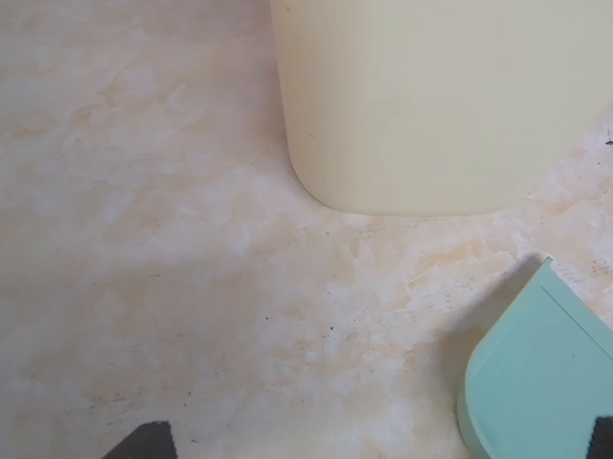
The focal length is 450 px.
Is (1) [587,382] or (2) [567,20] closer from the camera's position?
(2) [567,20]

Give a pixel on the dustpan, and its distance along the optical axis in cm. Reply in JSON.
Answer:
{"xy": [563, 380], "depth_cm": 26.1}

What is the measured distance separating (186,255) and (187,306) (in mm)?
32

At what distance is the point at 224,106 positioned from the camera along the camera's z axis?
35.2cm

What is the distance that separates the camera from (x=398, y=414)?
257 millimetres

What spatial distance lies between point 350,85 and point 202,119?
7.19 inches

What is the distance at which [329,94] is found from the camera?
0.20 m

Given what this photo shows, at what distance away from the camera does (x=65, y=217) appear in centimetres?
31.3

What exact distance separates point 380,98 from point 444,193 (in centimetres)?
9.6

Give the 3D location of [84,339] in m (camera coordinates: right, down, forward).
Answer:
(-0.121, 0.056, 0.280)

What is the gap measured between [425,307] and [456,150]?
0.10m

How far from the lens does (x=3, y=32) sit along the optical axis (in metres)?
0.38

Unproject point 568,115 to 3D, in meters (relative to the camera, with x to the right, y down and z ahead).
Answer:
(0.129, -0.053, 0.201)

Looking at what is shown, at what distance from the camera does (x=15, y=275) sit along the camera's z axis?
297 millimetres

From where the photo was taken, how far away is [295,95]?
0.739 feet

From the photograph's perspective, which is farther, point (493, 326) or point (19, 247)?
point (19, 247)

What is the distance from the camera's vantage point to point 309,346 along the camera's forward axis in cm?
27.5
